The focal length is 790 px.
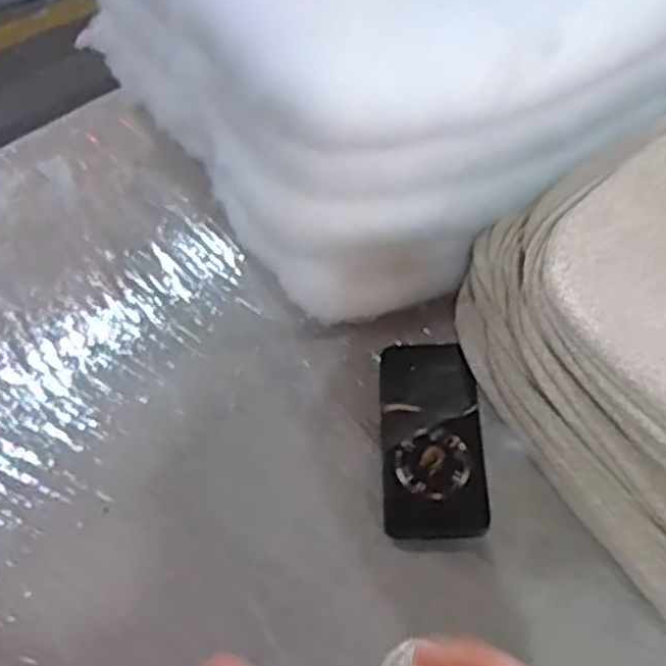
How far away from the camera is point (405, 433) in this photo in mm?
641

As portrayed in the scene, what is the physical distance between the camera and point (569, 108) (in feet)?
1.898

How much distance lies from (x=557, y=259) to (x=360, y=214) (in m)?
0.151

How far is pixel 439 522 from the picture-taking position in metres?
0.605

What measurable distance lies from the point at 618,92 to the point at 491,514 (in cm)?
34.7

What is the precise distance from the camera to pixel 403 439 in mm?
638

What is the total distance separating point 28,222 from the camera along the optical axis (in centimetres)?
81.0

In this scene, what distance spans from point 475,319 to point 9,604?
40.5 centimetres

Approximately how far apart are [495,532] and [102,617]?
289 mm

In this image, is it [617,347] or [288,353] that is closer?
[617,347]

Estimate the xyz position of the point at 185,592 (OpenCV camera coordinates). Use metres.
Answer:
(-0.104, 0.184, 0.595)

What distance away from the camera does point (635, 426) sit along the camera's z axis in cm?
46.1

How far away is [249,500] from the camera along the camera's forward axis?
24.81 inches

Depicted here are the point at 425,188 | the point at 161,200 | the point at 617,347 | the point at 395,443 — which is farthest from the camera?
the point at 161,200

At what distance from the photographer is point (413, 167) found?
1.801 ft

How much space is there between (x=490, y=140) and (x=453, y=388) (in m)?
0.214

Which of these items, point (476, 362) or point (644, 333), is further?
point (476, 362)

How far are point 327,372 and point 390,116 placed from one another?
0.248m

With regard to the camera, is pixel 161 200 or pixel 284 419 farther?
pixel 161 200

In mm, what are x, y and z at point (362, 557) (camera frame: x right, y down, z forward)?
(23, 163, 592)

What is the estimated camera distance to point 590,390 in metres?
0.487

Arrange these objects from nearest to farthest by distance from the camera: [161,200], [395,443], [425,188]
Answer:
[425,188]
[395,443]
[161,200]

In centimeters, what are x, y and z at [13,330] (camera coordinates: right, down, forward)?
(-28.4, -0.4, 73.7)
